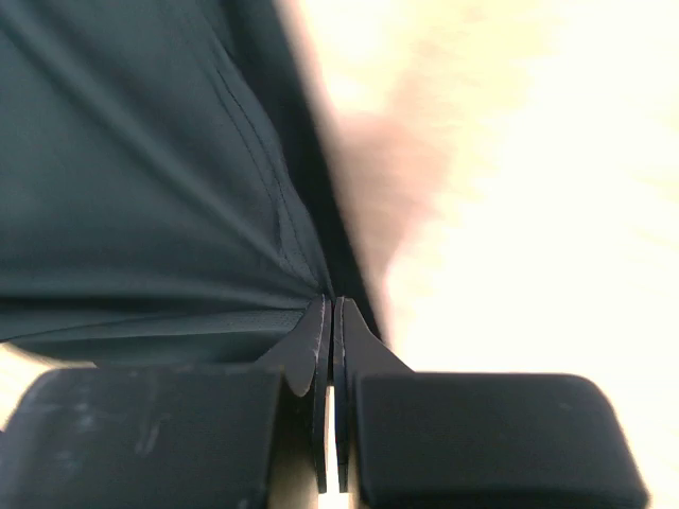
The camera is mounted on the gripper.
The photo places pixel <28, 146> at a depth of 8.7 inches.
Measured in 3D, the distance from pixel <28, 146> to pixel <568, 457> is 10.8 inches.
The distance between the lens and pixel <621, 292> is 7.9 inches.
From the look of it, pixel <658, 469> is 9.1 inches from the camera.
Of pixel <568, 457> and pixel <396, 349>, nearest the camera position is pixel <568, 457>.
